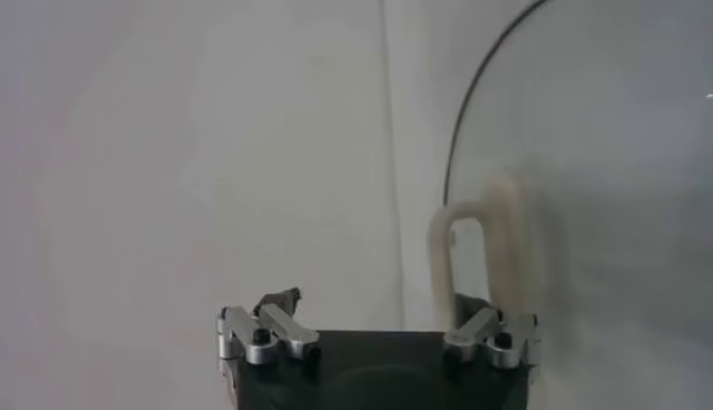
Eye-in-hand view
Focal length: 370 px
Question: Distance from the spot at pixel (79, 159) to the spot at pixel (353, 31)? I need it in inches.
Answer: 15.2 inches

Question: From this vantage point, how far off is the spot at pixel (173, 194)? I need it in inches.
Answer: 18.5 inches

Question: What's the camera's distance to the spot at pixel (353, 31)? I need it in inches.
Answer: 19.0 inches

